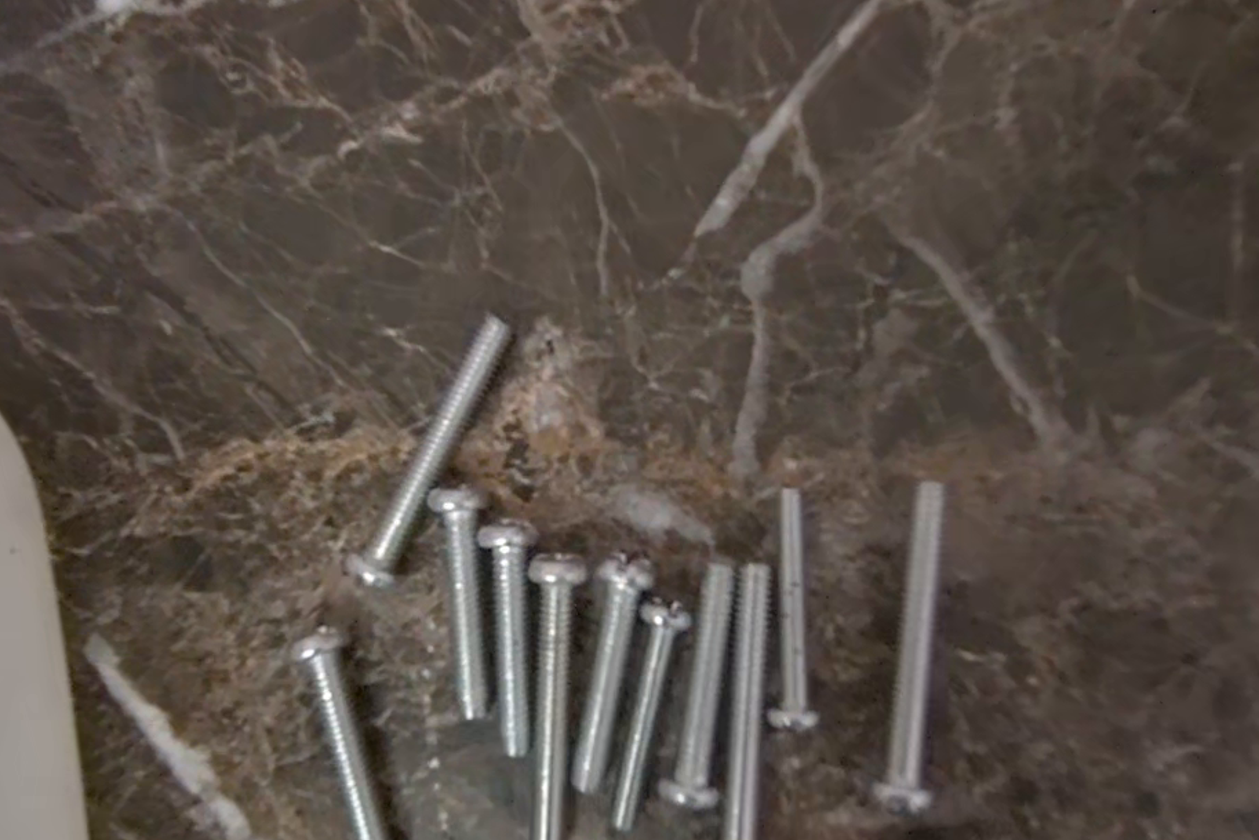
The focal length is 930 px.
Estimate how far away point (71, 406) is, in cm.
16.0
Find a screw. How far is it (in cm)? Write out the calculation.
Location: (377, 560)
Edges: (364, 582), (491, 317)
Apparent size = sqrt((491 - 364)**2 + (582 - 317)**2) = 294 px
Actual size ~ 4.3 cm
Depth = focal length * actual size / apparent size = 930 * 4.3 / 294 = 13.6 cm
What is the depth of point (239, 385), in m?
0.155
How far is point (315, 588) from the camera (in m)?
0.153
